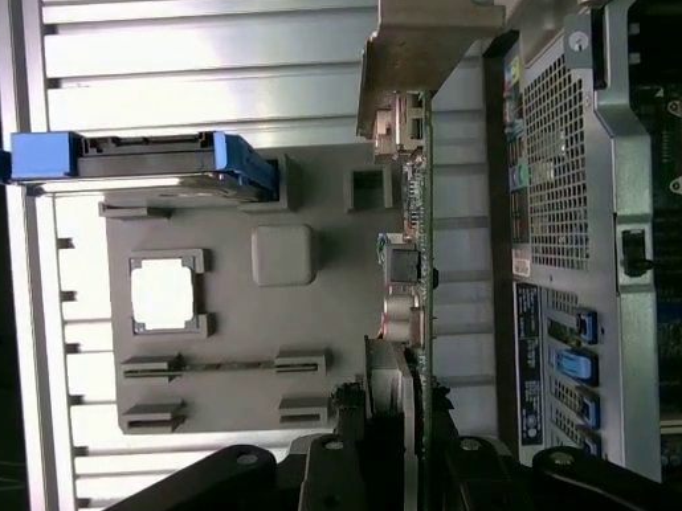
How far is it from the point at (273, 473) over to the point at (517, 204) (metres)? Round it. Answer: 0.29 metres
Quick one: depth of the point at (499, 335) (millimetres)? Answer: 371 millimetres
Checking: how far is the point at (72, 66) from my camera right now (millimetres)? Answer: 397 millimetres
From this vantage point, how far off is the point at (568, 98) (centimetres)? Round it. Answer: 26 centimetres
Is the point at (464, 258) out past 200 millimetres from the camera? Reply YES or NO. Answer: YES
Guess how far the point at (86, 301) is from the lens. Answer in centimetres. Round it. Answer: 40 centimetres
